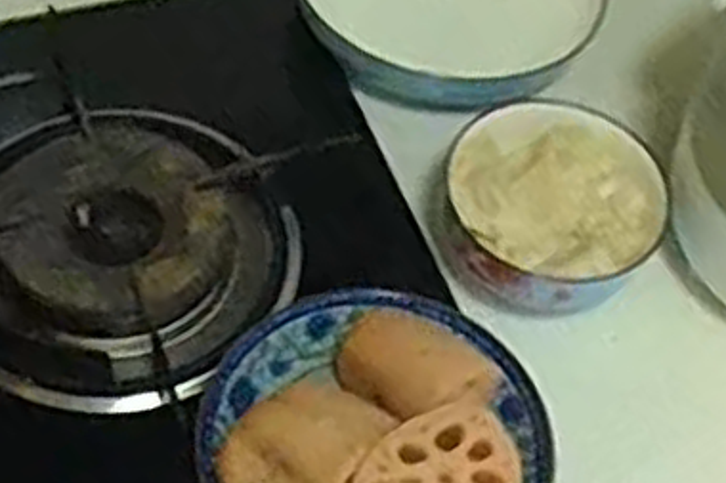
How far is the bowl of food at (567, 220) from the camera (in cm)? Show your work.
Edges: (441, 207), (669, 207)
Real size ≈ 12.6 cm
Size in the image = 669 - 441 = 228 px
Focal length ≈ 1200 px
Distance from the camera = focal length · real size / size in the image = 1200 · 12.6 / 228 = 66.3 cm
